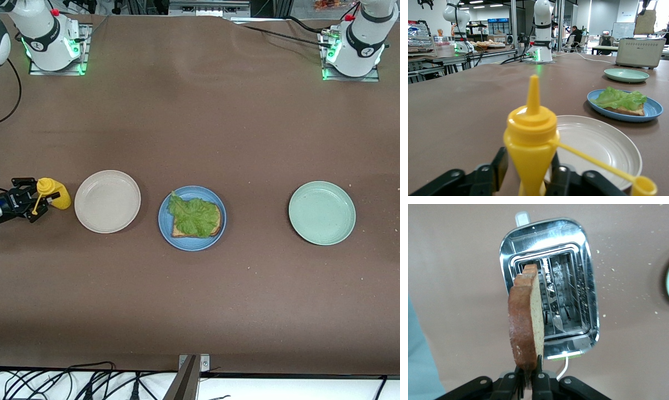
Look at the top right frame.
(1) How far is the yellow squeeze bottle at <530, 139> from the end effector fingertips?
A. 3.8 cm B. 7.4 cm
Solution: B. 7.4 cm
